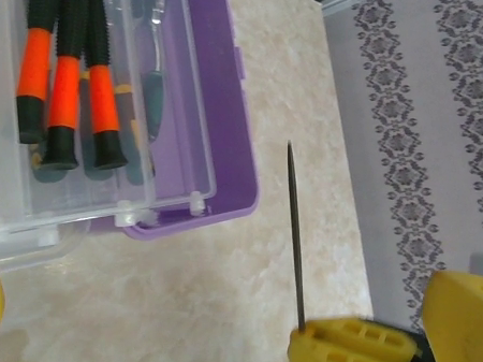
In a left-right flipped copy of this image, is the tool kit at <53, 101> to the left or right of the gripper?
right
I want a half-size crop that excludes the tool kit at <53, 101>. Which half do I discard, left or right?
left
